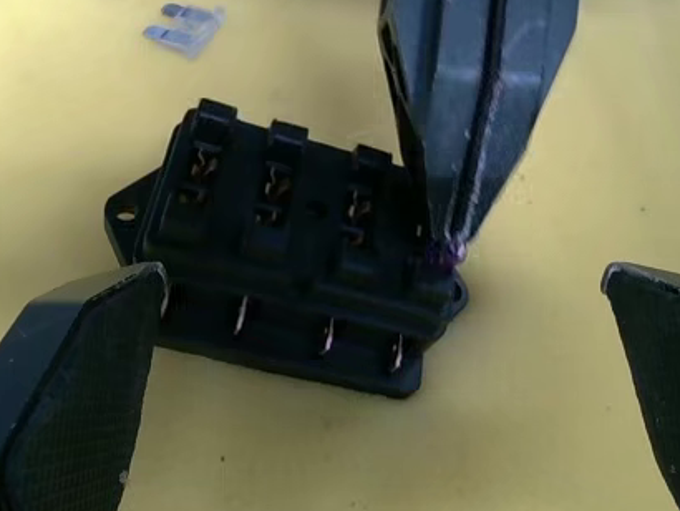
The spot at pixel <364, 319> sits 12.4 centimeters from the camera.
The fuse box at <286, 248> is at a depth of 11.9 centimeters.
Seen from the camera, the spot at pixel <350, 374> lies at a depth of 13.0 centimeters.
